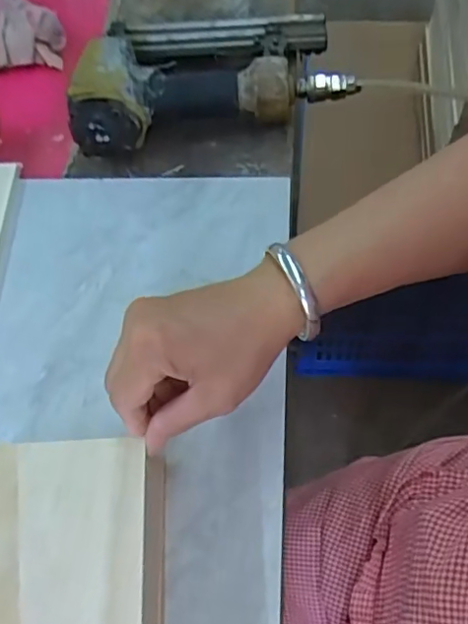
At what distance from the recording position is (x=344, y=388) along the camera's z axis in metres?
1.118

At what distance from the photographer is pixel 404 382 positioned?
3.619 feet

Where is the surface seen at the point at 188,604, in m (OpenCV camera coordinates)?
(-0.030, 0.191, 0.336)

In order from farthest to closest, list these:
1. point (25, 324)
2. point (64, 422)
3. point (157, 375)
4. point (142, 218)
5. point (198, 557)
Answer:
point (142, 218) → point (25, 324) → point (64, 422) → point (198, 557) → point (157, 375)

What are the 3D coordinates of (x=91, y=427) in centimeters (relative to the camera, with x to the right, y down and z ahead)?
(-10.6, 8.7, 40.6)

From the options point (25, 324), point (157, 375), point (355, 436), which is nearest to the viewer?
point (157, 375)

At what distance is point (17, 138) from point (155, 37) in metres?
0.166

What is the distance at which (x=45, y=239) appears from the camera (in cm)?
49.8

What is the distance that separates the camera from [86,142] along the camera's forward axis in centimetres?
52.4

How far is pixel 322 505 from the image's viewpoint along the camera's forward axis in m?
0.464

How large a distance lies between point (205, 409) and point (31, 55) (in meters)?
0.476

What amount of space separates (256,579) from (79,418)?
177 millimetres

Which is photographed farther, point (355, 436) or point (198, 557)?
point (355, 436)

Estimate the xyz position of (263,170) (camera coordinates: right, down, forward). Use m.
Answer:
(0.028, -0.125, 0.528)

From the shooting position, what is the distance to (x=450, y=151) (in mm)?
328

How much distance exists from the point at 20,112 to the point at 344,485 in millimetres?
510

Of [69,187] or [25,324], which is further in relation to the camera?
[69,187]

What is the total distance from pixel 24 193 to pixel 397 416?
2.788 feet

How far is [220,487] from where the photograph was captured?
0.374 meters

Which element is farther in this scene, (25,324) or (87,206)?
(87,206)

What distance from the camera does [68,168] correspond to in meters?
0.555

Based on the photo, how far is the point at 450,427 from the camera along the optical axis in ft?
3.596

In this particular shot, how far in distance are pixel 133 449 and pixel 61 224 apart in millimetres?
249
